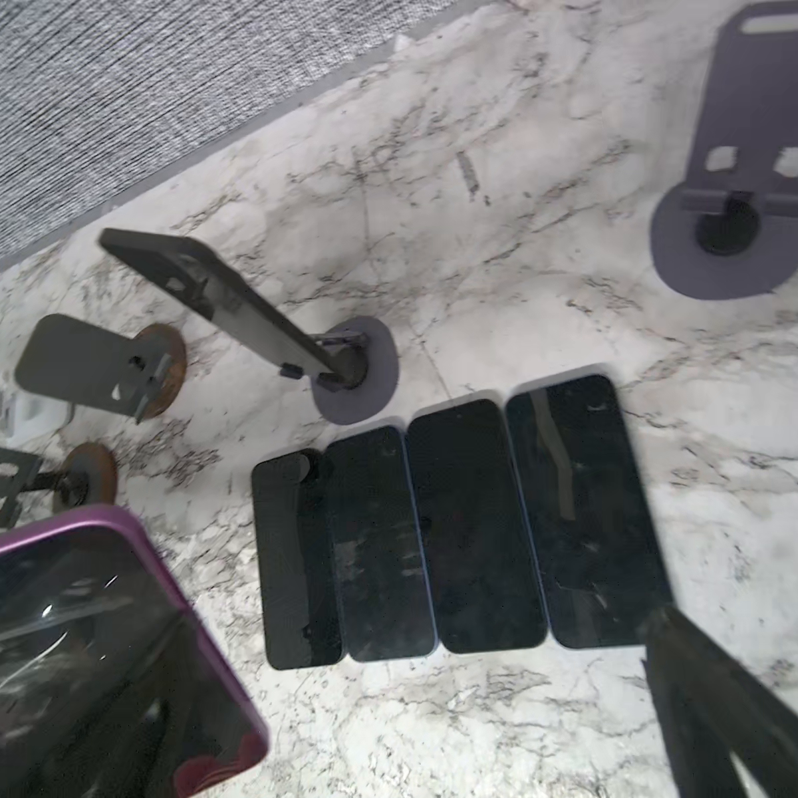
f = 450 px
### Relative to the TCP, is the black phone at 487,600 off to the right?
yes

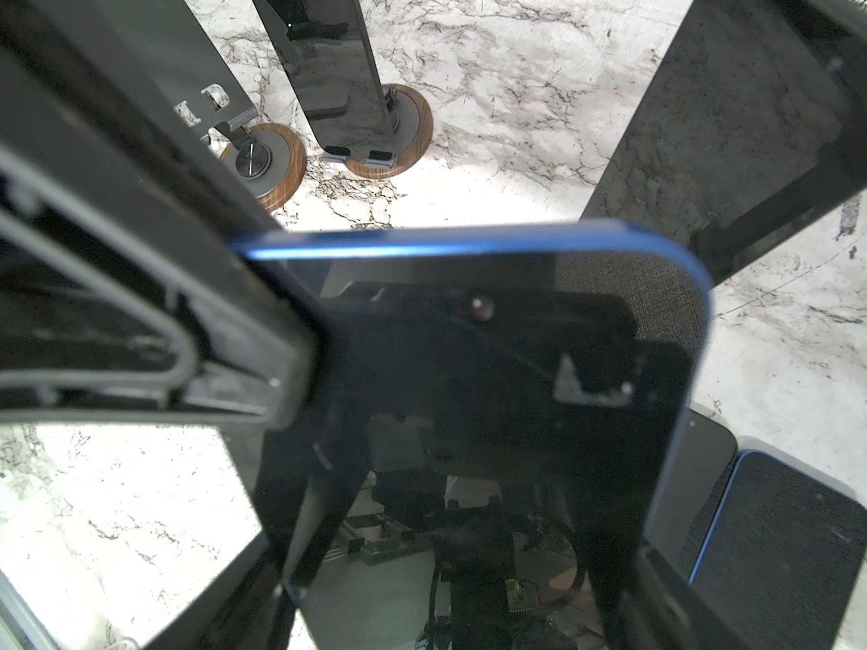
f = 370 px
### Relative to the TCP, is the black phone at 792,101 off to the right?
yes

